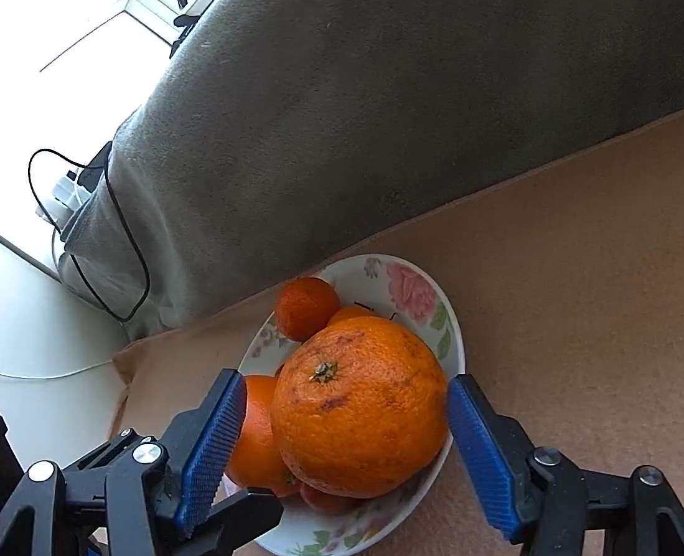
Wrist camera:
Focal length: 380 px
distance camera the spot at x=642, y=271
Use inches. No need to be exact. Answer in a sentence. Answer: Seen from the camera, the spot at x=642, y=271 lies at a depth of 5 inches.
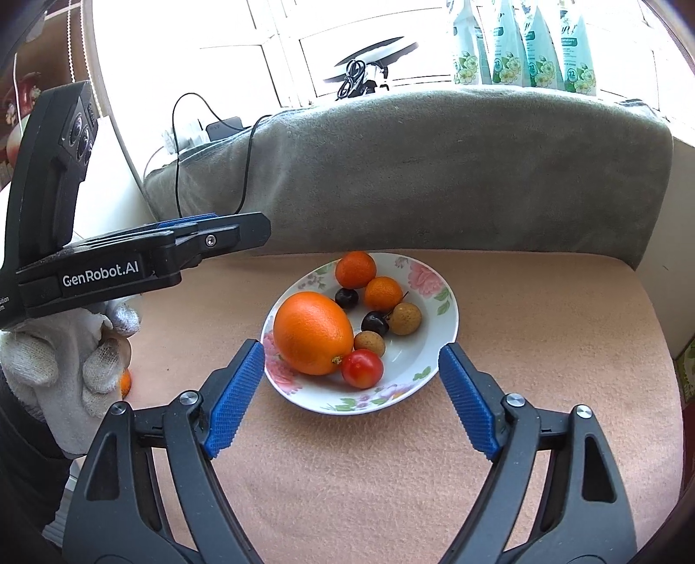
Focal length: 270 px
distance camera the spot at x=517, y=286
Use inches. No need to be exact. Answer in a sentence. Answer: Seen from the camera, the spot at x=517, y=286 lies at a depth of 9 inches.
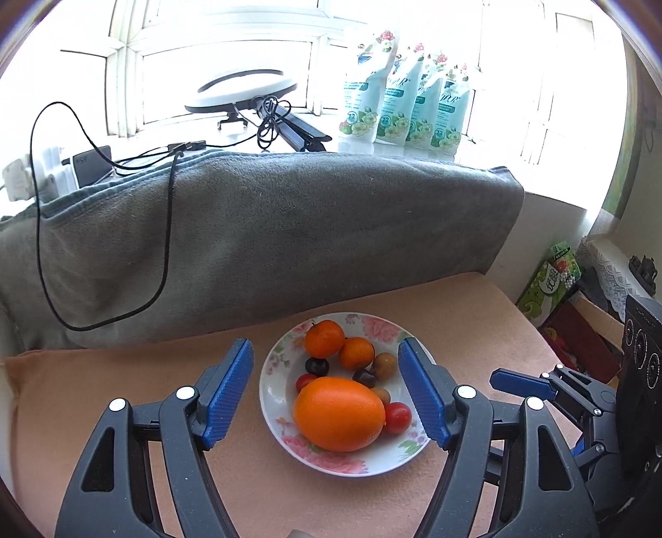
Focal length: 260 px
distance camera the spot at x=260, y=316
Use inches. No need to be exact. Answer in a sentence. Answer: Seen from the camera, the spot at x=260, y=316 lies at a depth of 11 inches.
